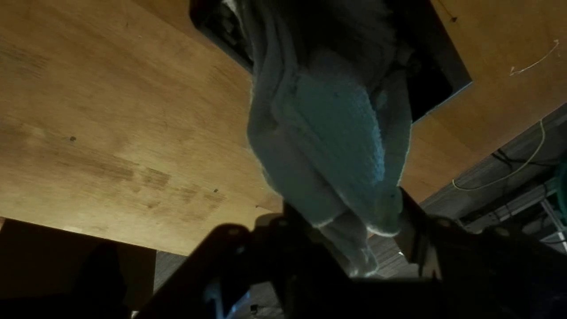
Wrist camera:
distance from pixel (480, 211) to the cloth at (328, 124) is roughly 269.8 cm
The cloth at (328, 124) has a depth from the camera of 14.7 cm.
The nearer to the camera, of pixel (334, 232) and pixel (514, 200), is pixel (334, 232).
